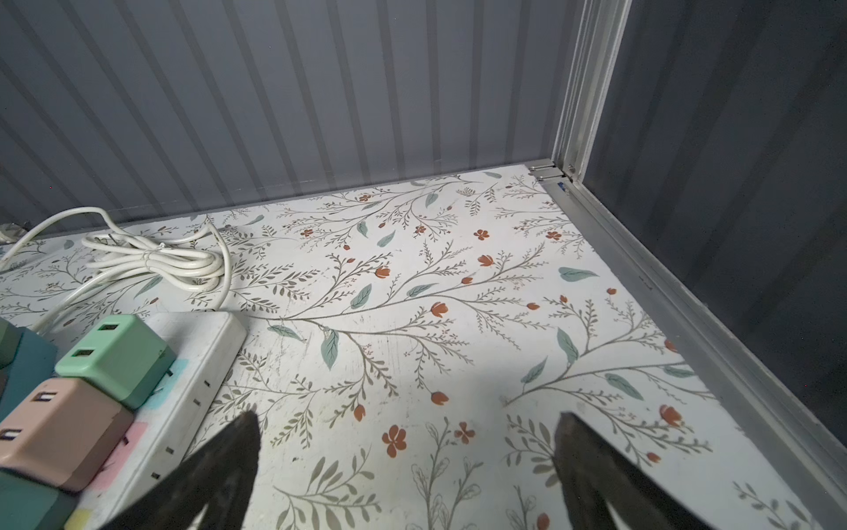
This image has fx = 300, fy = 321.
* **lateral correction for the white power strip seen at x=204, y=337:** left
* **hand-frame displacement to the pink charger seen at x=63, y=431:** left by 17.8 cm, down by 5.8 cm and forward by 4.0 cm
* **the white power strip seen at x=204, y=337 along-axis offset from the jaw tips:** 12.3 cm
* **gripper lateral delta to the teal charger seen at x=121, y=357:** left by 17.6 cm
* **range to the teal charger seen at x=121, y=357:** 18.5 cm
